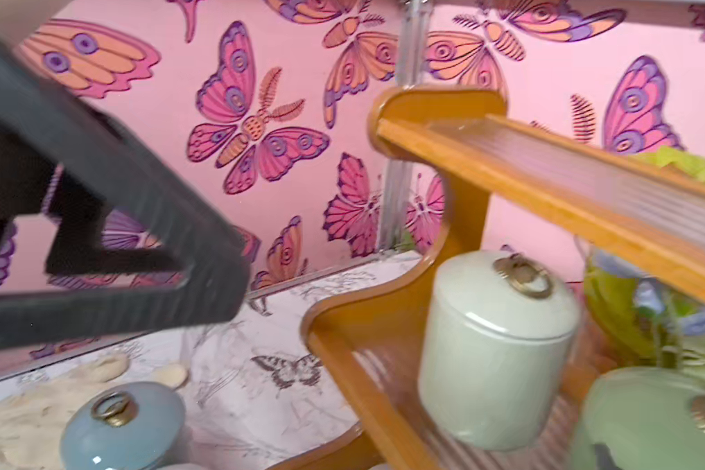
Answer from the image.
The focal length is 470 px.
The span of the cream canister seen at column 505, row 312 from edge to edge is 69 millimeters.
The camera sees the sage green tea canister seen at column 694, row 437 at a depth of 159 millimeters.
